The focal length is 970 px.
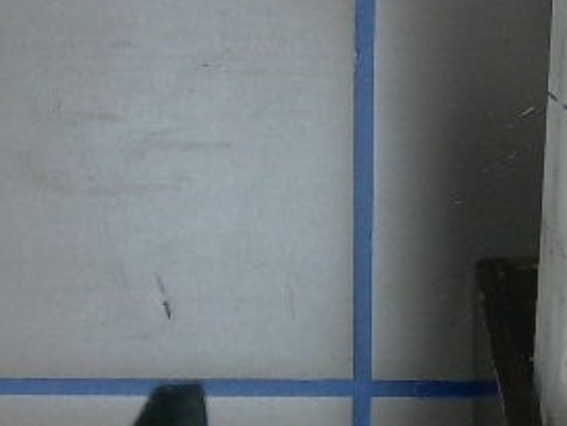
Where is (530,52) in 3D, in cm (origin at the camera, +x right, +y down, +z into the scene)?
(12.0, -7.8, 46.0)

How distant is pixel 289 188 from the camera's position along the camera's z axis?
495 mm

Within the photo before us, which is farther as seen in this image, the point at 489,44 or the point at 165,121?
the point at 165,121

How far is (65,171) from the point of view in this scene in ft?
1.663

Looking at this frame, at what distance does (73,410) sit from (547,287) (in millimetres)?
280

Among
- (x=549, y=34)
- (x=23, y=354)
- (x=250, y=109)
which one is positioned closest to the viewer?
(x=549, y=34)

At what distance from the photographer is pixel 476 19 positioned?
459 mm

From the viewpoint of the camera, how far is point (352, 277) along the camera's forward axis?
0.505 meters

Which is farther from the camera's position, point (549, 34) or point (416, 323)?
point (416, 323)

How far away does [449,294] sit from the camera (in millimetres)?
501

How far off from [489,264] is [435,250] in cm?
2.9

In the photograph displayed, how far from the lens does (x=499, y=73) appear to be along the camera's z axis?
46.5 centimetres

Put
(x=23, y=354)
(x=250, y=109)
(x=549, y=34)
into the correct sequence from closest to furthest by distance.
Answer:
(x=549, y=34) < (x=250, y=109) < (x=23, y=354)

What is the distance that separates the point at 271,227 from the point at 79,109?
0.110 meters

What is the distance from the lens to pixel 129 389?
0.538 m

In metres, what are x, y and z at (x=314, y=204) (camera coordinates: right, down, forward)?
(0.016, -0.004, 0.496)

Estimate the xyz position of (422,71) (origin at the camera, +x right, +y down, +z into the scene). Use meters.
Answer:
(0.068, -0.069, 0.470)

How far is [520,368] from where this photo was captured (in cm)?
39.9

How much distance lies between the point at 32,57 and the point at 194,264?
129 mm

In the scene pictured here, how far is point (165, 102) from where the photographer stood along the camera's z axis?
49.0 centimetres

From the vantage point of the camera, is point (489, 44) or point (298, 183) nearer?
point (489, 44)

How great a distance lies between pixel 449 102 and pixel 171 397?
0.353 meters

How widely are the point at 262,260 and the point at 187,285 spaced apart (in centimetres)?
4.1
